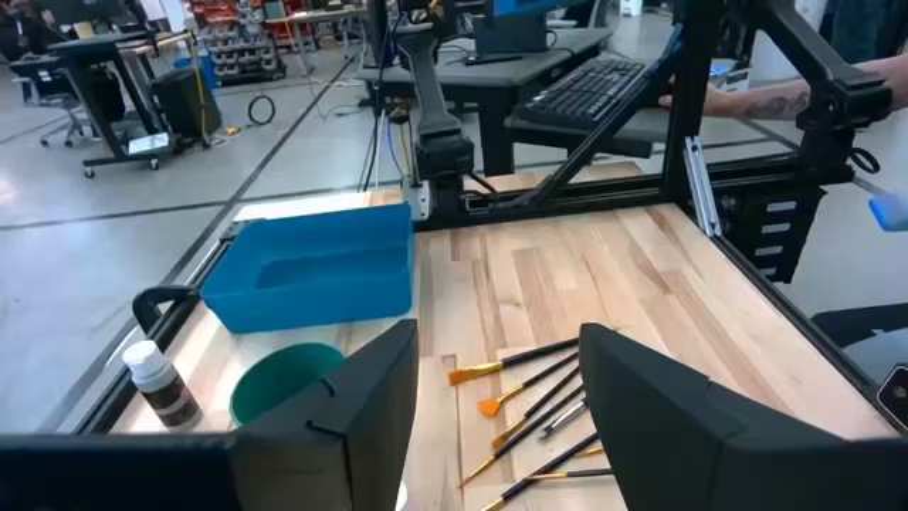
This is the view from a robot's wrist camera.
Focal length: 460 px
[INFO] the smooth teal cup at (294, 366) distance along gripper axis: 0.217 metres
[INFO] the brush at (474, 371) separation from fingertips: 0.380 metres
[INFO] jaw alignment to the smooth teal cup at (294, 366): 0.141 metres to the left; 0.149 metres down
